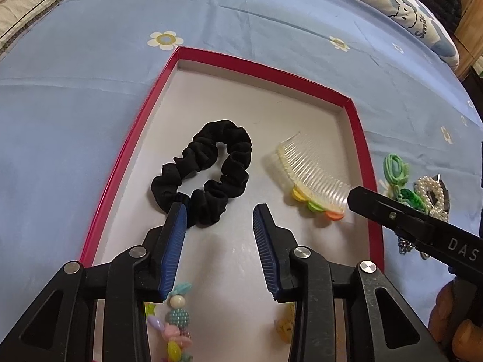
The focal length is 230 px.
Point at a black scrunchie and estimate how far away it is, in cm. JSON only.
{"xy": [206, 204], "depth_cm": 14.6}
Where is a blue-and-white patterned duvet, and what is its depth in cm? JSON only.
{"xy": [28, 154], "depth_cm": 15.1}
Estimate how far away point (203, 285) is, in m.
0.132
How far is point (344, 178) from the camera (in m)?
0.201
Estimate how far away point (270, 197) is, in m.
0.177
